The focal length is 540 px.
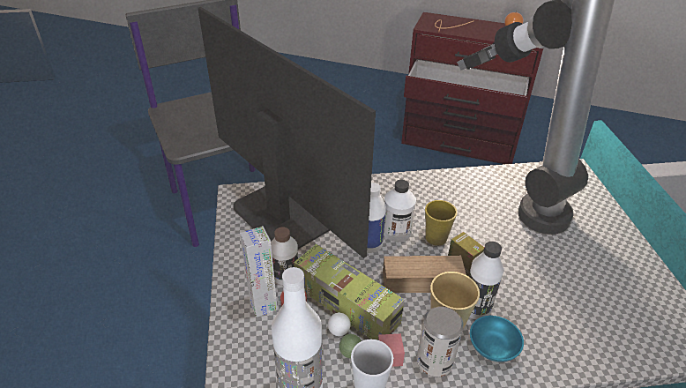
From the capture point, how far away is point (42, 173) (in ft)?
8.58

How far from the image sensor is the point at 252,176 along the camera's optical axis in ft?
8.59

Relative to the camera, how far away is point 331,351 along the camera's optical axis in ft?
3.29

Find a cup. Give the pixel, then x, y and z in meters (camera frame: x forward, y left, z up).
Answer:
(370, 363), at (0.929, -0.047, -0.290)

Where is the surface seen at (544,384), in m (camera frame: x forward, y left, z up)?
(0.959, -0.353, -0.335)

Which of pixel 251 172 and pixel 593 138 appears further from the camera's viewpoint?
pixel 251 172

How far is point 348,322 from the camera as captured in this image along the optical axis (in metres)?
1.01

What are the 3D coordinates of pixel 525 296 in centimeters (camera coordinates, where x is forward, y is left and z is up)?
(110.7, -36.9, -20.8)

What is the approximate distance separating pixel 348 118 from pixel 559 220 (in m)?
0.60

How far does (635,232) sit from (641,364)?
36.6cm

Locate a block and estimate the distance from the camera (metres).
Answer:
(417, 272), 1.092 metres

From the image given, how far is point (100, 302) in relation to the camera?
2.04 m

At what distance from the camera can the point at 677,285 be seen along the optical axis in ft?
3.73

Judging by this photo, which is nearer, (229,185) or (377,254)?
(377,254)

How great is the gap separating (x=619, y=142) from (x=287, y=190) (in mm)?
813

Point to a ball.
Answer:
(339, 324)

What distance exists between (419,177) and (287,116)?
0.46 metres

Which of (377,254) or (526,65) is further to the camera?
(526,65)

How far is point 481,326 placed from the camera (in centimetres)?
103.4

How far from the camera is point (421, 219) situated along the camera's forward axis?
1.28 meters

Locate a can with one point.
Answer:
(439, 341)
